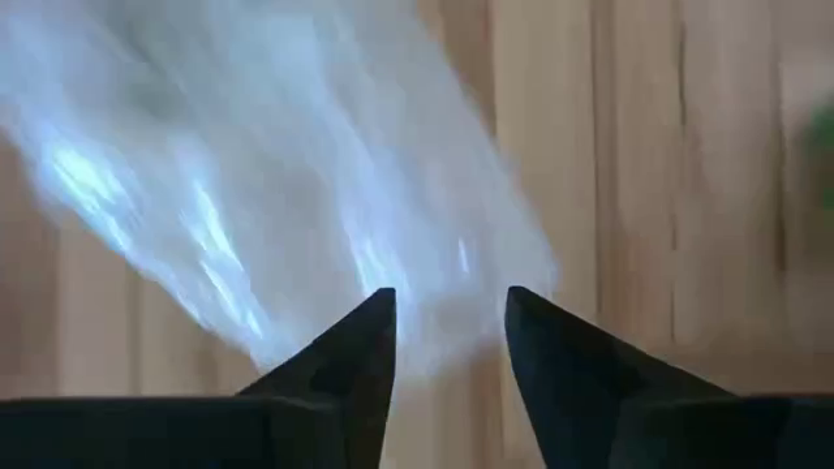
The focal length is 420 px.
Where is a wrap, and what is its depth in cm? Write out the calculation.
Location: (300, 196)
Edges: (41, 192), (520, 192)
Span in the image = 520 − 41 = 479 px
True span ≈ 28.5 cm
Distance from the camera = focal length × true span / span in the image = 420 × 28.5 / 479 = 25.0 cm
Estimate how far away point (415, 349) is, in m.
0.264
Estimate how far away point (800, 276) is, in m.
0.305
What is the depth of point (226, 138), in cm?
25.4
